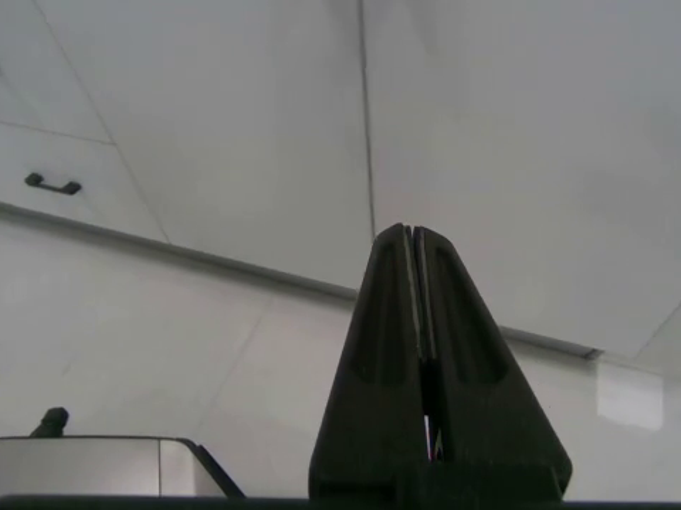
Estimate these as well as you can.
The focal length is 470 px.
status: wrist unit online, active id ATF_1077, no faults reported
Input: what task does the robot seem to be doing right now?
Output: it's not clear from this one photo, since the gripper looks closed and isn't visibly holding anything.
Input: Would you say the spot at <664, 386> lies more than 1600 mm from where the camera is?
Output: no
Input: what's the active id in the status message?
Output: the active id is ATF_1077.
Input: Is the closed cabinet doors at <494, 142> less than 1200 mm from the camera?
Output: yes
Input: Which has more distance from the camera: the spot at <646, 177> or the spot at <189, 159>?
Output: the spot at <189, 159>
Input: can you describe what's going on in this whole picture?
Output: a dark two-fingered gripper points into a room with plain white cabinet-like panels, one with a small dark handle, above a pale, shiny floor. there's also a light, silvery object with a dark rim and a dark knob at the lower left. the view is tilted and a bit dim.
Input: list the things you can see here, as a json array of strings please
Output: ["dark two-fingered gripper", "white cabinet panels", "dark handle", "pale shiny floor", "silvery object with a dark rim and a dark knob"]
